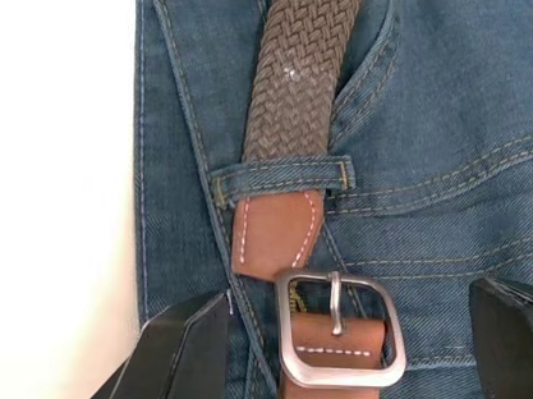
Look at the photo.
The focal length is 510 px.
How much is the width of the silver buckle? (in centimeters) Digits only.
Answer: 3.5
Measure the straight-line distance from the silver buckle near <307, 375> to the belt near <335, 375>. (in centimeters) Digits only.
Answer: 0.8
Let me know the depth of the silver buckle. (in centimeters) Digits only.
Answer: 13.5
